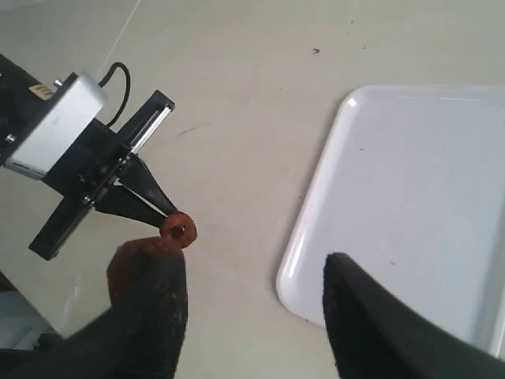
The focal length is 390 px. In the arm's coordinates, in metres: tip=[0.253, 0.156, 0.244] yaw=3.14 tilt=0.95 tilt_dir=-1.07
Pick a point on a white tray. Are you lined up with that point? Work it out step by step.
White tray: pixel (405, 197)
Spot straight below the gripper: (426, 332)
Offset right in the image ~ 0.002 m
Offset up in the image ~ 0.121 m
Image right, in the arm's axes = (cos(yaw), sin(yaw)) = (cos(3.14), sin(3.14)) = (-1.000, 0.002)
Image up, in the arm's axes = (-sin(yaw), cos(yaw)) = (-0.002, -1.000)
Move = offset right * image right + offset up * image up = 0.002 * (-1.000, 0.002) + 0.121 * (-0.002, -1.000) = (-0.002, -0.121) m
Target = tip + move = (0.253, 0.156) + (-0.002, -0.121) = (0.251, 0.035) m
Length of the move = sqrt((-0.002)**2 + (-0.121)**2) = 0.121 m
Lined up (within 0.02 m)? 0.121 >= 0.02, so no
